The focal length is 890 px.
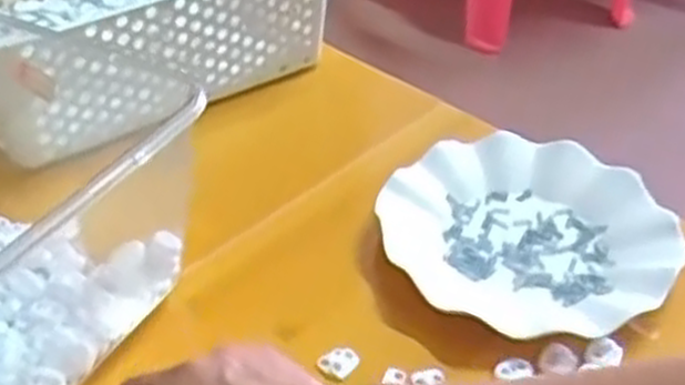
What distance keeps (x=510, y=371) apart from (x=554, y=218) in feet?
0.44

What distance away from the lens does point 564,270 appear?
0.57 meters

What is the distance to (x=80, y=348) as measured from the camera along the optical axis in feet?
1.59

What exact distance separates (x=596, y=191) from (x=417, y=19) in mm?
1429

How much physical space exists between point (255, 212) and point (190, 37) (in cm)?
16.8

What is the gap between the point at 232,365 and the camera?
411 mm

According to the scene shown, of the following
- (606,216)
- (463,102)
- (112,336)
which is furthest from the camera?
(463,102)

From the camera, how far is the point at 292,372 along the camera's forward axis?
0.42 metres

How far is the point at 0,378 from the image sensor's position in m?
0.48

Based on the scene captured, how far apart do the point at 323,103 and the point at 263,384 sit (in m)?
0.38

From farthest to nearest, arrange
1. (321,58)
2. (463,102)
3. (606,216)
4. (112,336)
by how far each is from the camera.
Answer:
(463,102) → (321,58) → (606,216) → (112,336)

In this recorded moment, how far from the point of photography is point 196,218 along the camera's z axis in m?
0.73

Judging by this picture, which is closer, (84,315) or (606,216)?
(84,315)

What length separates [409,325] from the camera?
533 mm

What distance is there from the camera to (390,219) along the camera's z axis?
579 mm

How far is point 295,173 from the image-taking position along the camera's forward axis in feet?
2.51

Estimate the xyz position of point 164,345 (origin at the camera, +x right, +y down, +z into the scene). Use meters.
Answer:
(-0.108, 0.093, 0.549)

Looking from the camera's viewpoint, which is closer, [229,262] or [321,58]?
[229,262]

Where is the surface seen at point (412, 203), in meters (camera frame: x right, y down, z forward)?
(0.047, 0.007, 0.598)

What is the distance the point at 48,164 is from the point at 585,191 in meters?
0.38

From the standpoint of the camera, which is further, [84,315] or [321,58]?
[321,58]

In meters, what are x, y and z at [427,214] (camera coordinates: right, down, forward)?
(0.057, 0.015, 0.599)

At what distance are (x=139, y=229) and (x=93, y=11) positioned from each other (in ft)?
0.72
